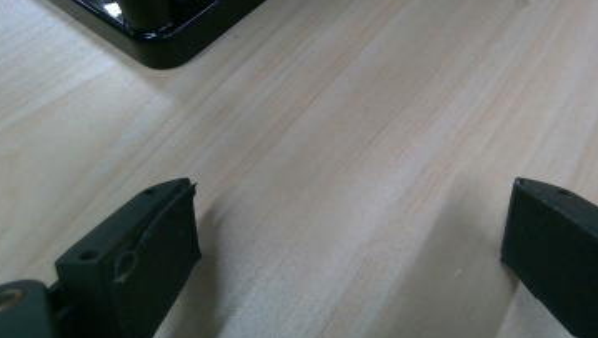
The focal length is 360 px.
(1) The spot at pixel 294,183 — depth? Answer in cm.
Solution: About 11.0 cm
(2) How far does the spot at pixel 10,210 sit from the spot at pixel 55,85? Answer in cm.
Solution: About 4.7 cm
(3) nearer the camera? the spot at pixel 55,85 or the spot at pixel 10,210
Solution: The spot at pixel 10,210
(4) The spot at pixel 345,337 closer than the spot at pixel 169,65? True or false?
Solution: True
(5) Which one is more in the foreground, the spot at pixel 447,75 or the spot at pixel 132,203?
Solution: The spot at pixel 132,203
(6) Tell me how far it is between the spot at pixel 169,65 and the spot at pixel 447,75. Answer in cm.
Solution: About 10.1 cm
